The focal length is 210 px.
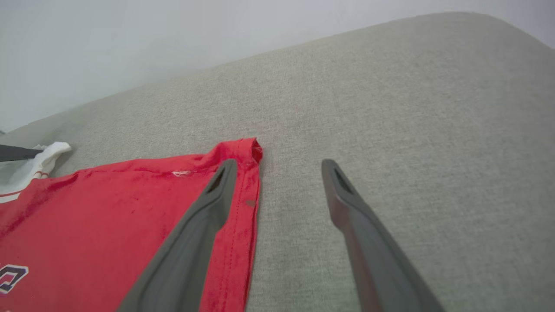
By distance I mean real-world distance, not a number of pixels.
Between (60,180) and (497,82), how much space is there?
1.532 ft

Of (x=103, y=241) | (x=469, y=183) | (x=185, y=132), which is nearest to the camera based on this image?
(x=469, y=183)

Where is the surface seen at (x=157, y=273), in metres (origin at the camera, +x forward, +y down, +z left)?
(0.057, 0.033, 0.033)

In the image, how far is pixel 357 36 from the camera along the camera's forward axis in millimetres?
292

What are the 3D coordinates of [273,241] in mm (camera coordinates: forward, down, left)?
(146, 61, 2)

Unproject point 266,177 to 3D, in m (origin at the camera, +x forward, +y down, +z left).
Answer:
(0.177, 0.021, 0.008)

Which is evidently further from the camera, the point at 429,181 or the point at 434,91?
the point at 434,91

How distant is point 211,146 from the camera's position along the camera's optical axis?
0.708 ft

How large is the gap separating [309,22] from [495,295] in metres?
0.518

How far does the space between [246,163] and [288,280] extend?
0.092 meters

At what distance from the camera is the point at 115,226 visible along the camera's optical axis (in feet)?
0.599

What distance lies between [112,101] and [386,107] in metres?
0.437

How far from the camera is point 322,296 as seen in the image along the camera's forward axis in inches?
4.86

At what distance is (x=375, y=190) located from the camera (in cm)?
15.1

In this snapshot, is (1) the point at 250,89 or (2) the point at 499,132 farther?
(1) the point at 250,89

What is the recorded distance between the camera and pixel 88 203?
208 millimetres

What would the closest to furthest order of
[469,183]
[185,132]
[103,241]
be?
[469,183]
[103,241]
[185,132]

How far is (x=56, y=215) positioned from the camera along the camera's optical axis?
210 millimetres

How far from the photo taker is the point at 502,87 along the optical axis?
181 mm

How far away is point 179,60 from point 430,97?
54.9 cm

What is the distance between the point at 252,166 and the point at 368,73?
0.165 metres

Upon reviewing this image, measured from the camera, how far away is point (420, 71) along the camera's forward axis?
21.6 cm
